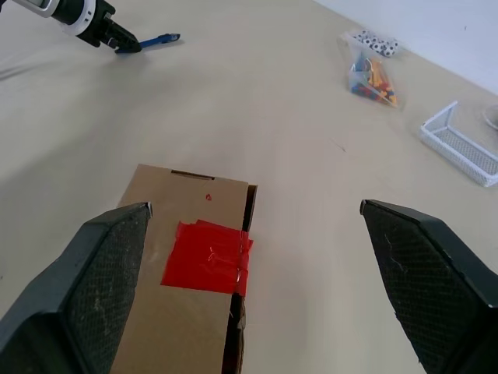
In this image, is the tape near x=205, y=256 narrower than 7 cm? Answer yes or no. yes
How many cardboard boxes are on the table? There is one cardboard box on the table.
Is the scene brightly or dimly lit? Brightly
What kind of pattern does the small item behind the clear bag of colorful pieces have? It is white with dark spots.
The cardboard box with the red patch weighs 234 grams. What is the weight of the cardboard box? 234 grams
